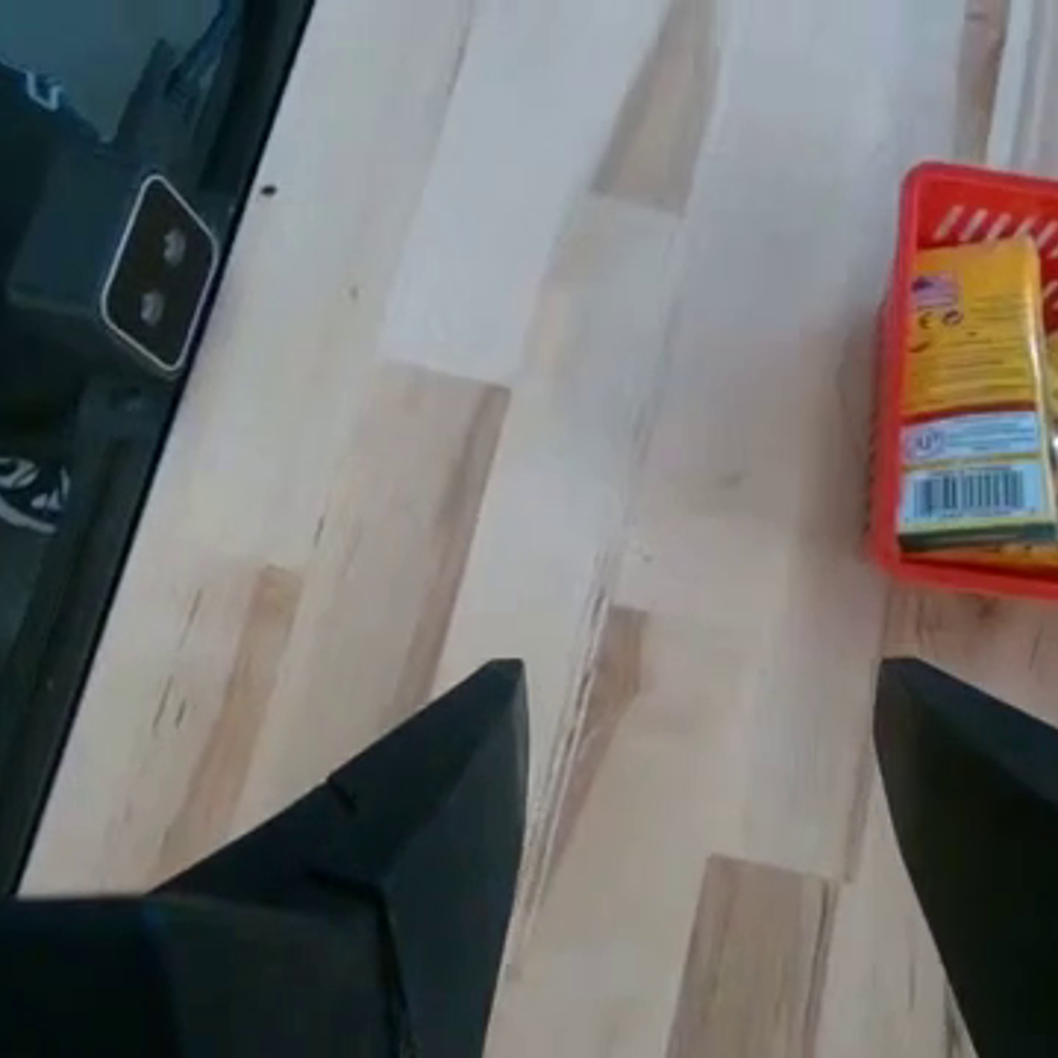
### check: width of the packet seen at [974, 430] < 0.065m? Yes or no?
Yes.

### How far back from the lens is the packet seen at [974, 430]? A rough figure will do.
9in.

